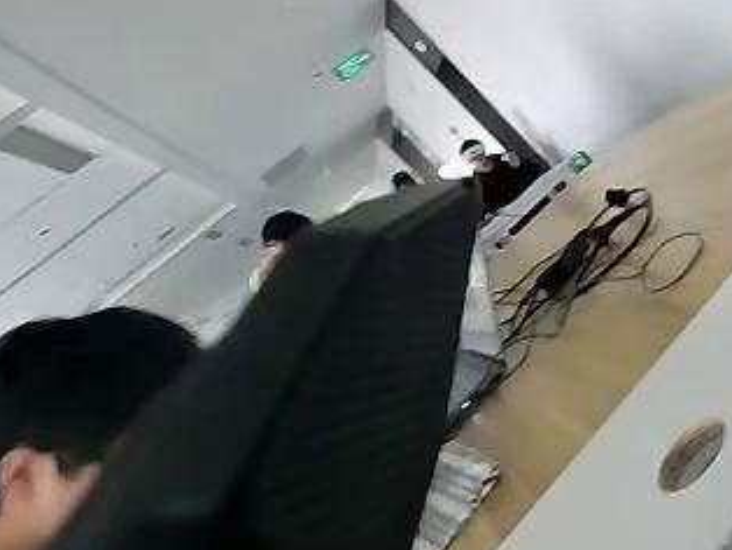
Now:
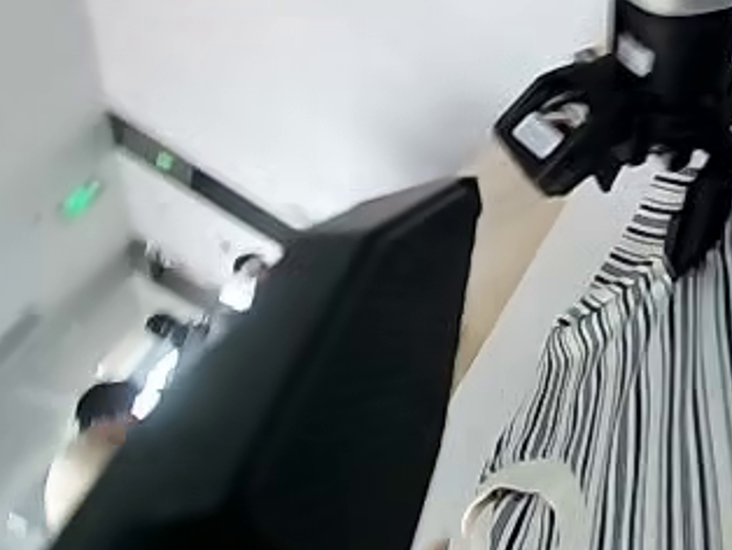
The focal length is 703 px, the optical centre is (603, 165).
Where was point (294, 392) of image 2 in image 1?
on the gripper
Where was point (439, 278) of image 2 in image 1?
on the gripper
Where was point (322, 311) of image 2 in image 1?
on the gripper
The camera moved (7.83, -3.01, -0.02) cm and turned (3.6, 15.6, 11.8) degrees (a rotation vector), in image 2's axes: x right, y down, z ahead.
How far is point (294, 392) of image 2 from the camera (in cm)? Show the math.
Match in image 1: it moves with the camera, so can't triangulate
Depth ≈ 6.0 cm
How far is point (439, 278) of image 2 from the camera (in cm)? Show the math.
Match in image 1: it moves with the camera, so can't triangulate
Depth ≈ 8.5 cm
